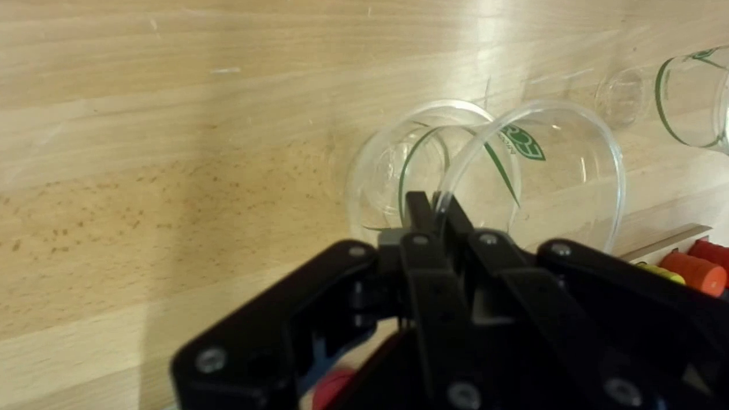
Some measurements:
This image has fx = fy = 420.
Estimate the camera's range to the spot at (x=149, y=145). No need to be exact. Around 254 millimeters
Estimate the camera's range to the spot at (x=304, y=60). No need to be exact. Around 276 millimeters
Estimate the camera's range to the spot at (x=28, y=115). No need to be exact. Around 231 millimeters
Estimate the camera's range to the spot at (x=121, y=291). No need to be exact. Around 266 millimeters
